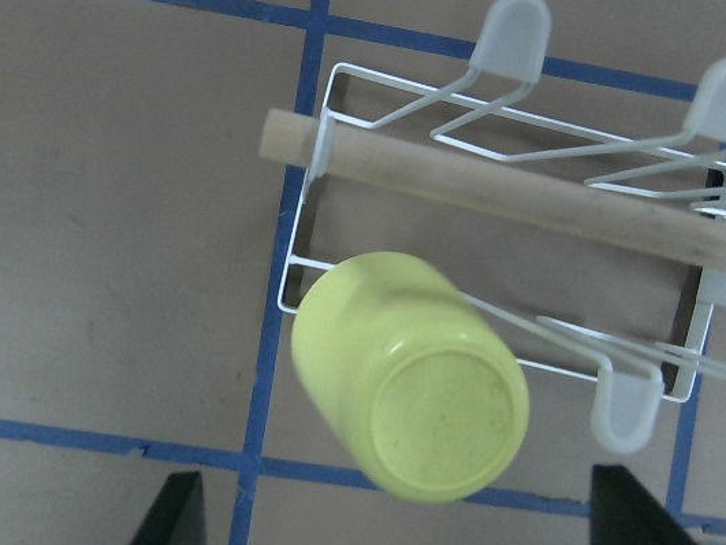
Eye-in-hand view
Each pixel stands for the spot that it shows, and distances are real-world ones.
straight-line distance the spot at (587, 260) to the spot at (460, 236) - 0.07 metres
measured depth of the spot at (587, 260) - 0.35 metres
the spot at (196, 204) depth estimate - 0.33 metres
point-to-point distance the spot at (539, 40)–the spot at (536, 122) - 0.17 metres
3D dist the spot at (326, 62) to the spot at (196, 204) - 0.10 metres
